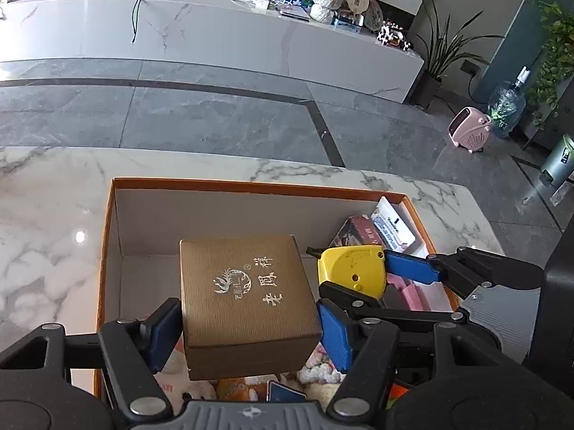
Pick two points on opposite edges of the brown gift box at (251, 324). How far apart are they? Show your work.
True span ≈ 6.3 cm
Edge pixels: (246, 236), (255, 375)
Span in pixels = sqrt((255 - 246)^2 + (375 - 236)^2) = 139 px
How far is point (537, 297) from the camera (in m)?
0.155
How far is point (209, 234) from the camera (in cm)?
34.8
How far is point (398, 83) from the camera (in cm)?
169.7
